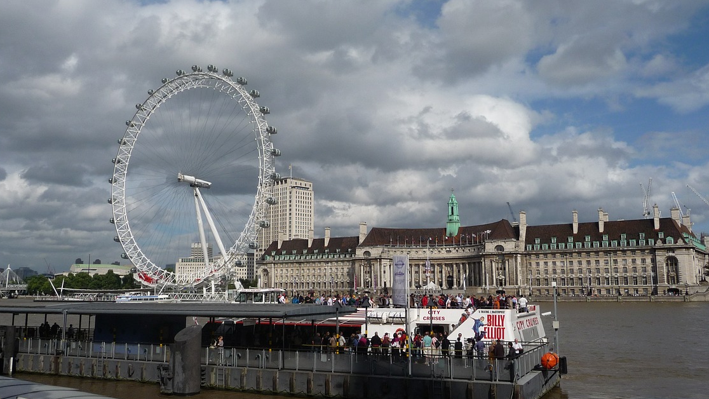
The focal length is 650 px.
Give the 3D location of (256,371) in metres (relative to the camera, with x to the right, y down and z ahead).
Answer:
(-4.45, 7.89, 29.68)

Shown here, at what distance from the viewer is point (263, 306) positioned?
110ft

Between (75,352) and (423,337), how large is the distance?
1914 cm

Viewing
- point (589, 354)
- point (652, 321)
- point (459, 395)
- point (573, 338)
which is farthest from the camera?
point (652, 321)

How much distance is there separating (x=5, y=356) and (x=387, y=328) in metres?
20.7

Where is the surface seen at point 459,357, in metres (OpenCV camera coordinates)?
(4.22, 6.33, 25.87)

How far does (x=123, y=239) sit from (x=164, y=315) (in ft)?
145

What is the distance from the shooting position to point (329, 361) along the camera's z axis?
28.5 meters

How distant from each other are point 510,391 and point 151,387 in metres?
17.0

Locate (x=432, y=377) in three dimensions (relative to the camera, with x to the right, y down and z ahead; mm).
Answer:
(3140, 7161, 26052)

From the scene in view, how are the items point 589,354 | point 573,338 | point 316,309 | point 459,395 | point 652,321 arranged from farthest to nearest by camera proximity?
1. point 652,321
2. point 573,338
3. point 589,354
4. point 316,309
5. point 459,395

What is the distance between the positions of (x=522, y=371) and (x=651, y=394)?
770 centimetres

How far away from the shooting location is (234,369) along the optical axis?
99.4 ft

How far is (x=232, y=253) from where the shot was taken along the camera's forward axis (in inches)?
2913

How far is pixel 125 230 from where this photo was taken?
74896 mm

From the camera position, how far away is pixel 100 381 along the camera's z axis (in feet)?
109

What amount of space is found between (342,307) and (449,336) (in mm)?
5929

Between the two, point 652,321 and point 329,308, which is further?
point 652,321

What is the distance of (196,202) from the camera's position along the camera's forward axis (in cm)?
7599

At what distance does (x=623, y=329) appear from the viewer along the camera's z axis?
208ft

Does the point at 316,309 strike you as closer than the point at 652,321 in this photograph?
Yes

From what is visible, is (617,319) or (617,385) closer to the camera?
(617,385)

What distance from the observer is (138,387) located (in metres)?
31.4
